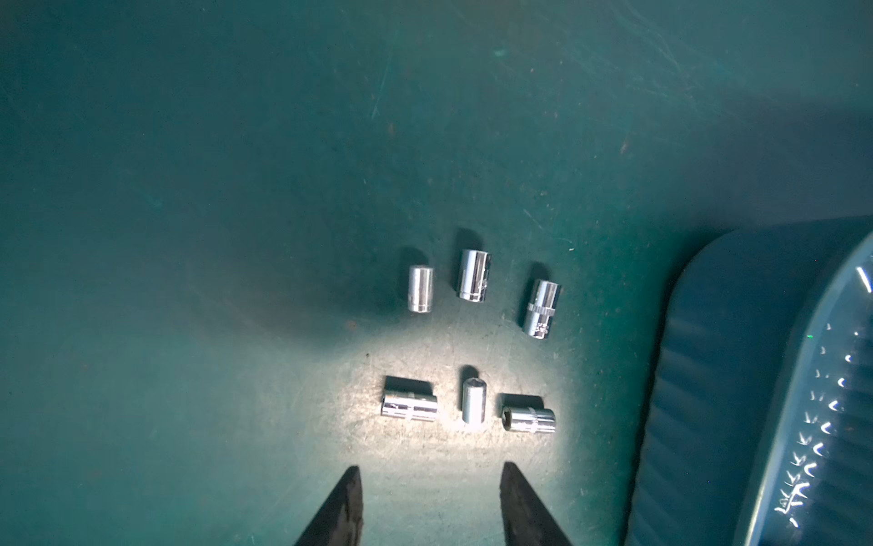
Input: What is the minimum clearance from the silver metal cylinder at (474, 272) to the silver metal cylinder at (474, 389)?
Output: About 4 cm
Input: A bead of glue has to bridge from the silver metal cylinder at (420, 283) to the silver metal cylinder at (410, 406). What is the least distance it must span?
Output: About 4 cm
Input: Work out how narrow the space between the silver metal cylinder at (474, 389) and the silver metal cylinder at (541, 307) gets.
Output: About 3 cm
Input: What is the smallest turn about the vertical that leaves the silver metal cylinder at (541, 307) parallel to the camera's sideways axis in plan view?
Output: About 75°
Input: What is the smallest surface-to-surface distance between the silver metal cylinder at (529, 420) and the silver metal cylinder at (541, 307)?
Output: About 4 cm
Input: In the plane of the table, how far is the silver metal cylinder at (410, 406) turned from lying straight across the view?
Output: About 11°
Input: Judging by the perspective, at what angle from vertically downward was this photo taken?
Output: About 14°
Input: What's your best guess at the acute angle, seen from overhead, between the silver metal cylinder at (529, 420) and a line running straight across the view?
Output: About 7°
